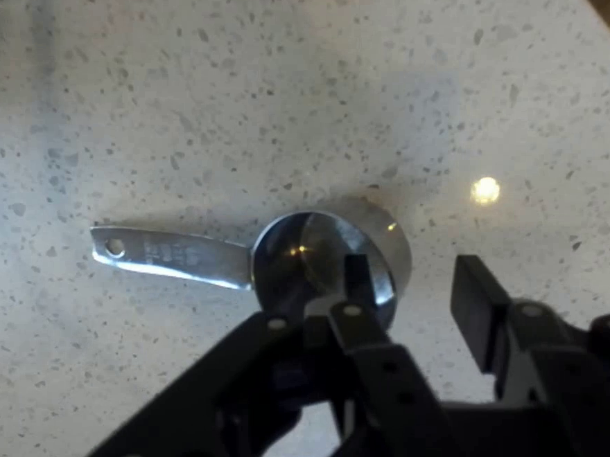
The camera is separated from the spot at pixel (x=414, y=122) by 182 millimeters.
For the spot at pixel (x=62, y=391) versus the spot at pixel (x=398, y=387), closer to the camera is the spot at pixel (x=398, y=387).
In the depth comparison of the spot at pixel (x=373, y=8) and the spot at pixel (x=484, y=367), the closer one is the spot at pixel (x=484, y=367).
